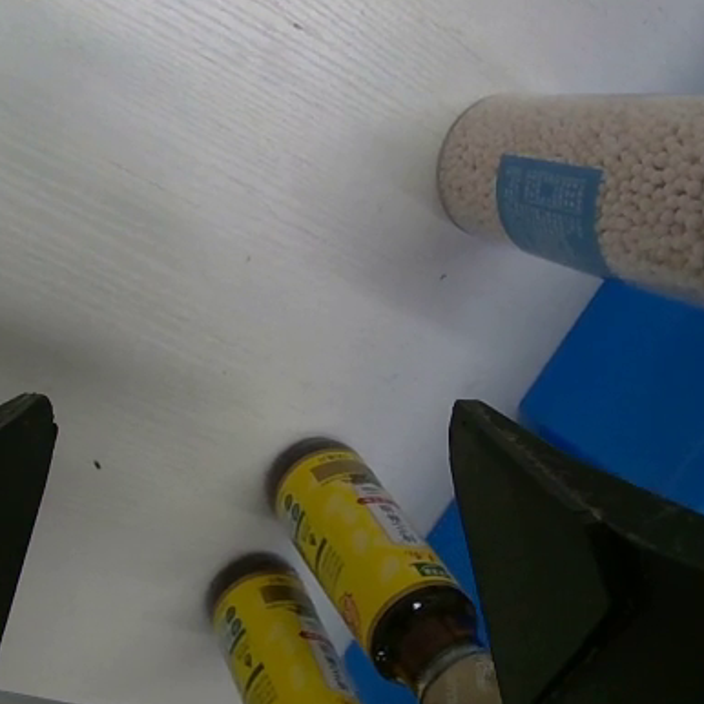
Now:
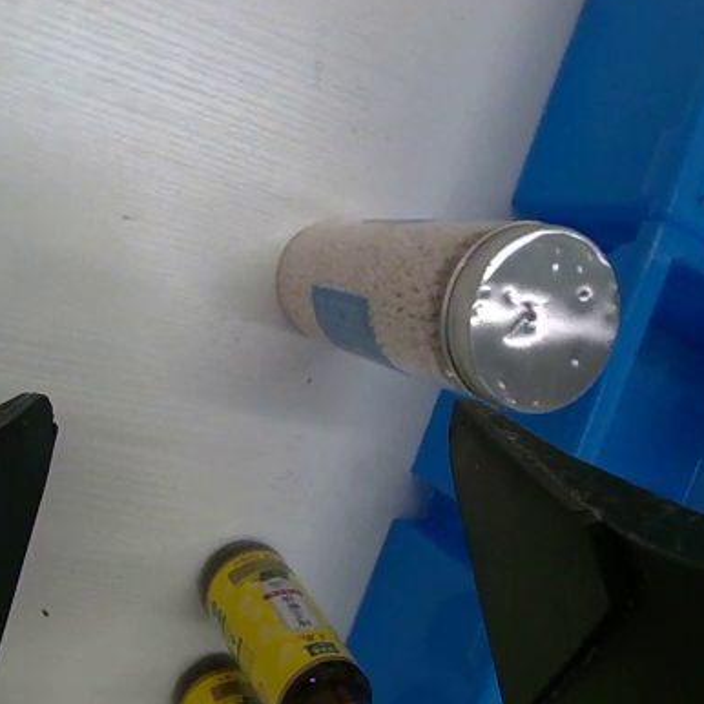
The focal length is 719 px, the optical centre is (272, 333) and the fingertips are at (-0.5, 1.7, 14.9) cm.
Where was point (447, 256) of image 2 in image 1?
out of view
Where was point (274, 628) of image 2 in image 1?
[372, 537]
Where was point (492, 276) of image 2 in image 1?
out of view
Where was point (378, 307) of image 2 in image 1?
[618, 181]
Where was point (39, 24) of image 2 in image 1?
out of view
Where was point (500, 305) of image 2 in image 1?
out of view
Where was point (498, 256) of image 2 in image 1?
out of view
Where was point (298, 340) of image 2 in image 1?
[444, 225]
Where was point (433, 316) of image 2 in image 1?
out of view
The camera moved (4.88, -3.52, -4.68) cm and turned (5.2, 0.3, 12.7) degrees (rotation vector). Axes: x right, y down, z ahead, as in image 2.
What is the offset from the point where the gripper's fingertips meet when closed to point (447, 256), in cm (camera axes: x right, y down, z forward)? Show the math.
Same point in image 1: out of view, so can't triangulate
Depth by eye ≈ 22.1 cm
Right of the camera = (x − centre x) × depth ÷ focal length = (447 − 272) × 22.1 ÷ 719 = 5.4 cm
Down from the camera = (y − centre y) × depth ÷ focal length = (256 − 333) × 22.1 ÷ 719 = -2.4 cm
Offset = (right, down, depth) − fingertips = (5.4, -2.4, 22.1) − (-0.5, 1.7, 14.9) = (5.9, -4.1, 7.2) cm
Between the fingers? no
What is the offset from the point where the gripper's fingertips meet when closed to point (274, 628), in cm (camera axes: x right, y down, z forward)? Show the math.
Same point in image 1: (372, 537)
Lens distortion: small
With the camera's turn undone = (372, 537) rotated by (-5.2, -0.3, -12.7) degrees = (422, 581)
Shift in x = 422 − 274 = 148 px
Pixels from centre = 422 − 272 = 150 px
Depth = (focal length × move right − pixels from centre × move ahead) ÷ shift = (719 × 4.88 − 150 × (-4.68)) ÷ 148 = (3508.72 − (-702)) ÷ 148 = 4210.72 ÷ 148 = 28.5 cm
Right of the camera = (x − centre x) × depth ÷ focal length = (274 − 272) × 28.5 ÷ 719 = 0.1 cm
Down from the camera = (y − centre y) × depth ÷ focal length = (628 − 333) × 28.5 ÷ 719 = 11.7 cm
Offset = (right, down, depth) − fingertips = (0.1, 11.7, 28.5) − (-0.5, 1.7, 14.9) = (0.6, 10.0, 13.6) cm
Between the fingers? no
